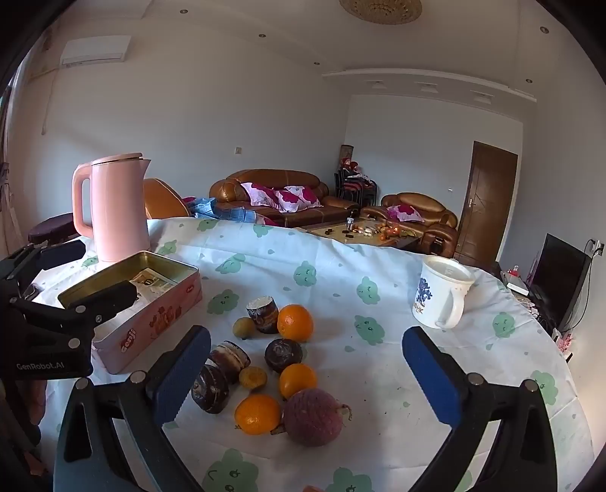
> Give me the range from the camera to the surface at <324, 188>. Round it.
around 381 cm
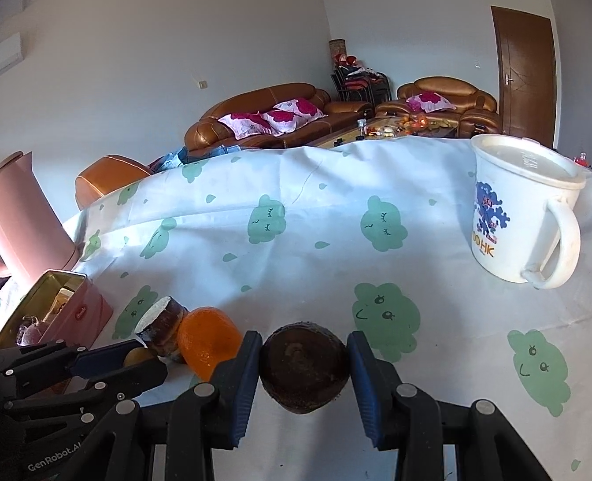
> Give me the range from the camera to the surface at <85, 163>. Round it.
around 178 cm
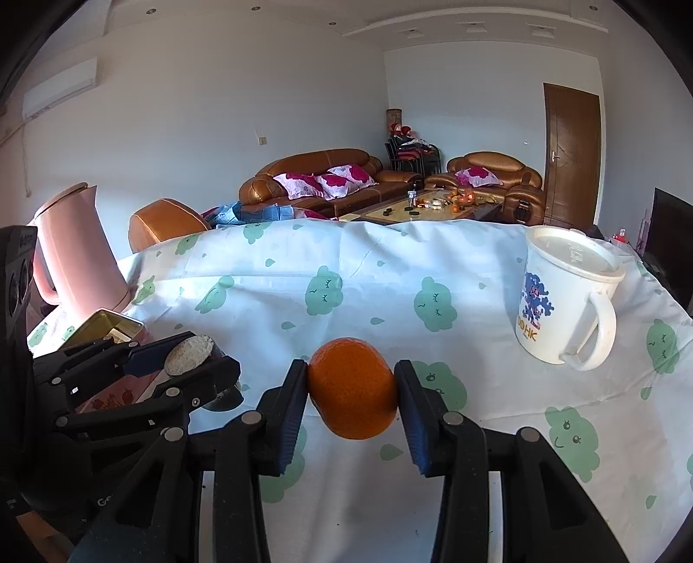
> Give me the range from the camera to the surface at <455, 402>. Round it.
around 17 cm
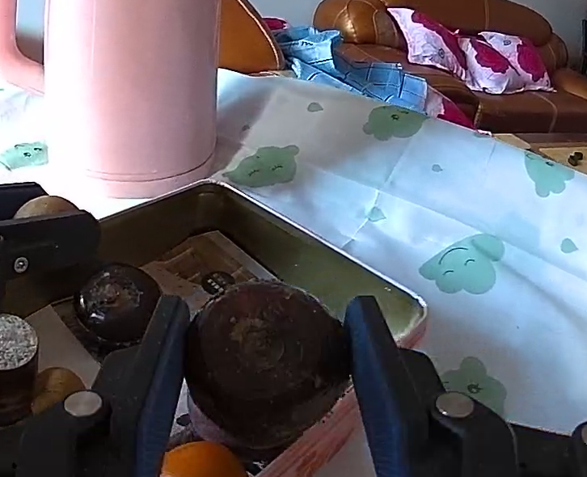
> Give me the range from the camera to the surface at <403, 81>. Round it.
around 151 cm
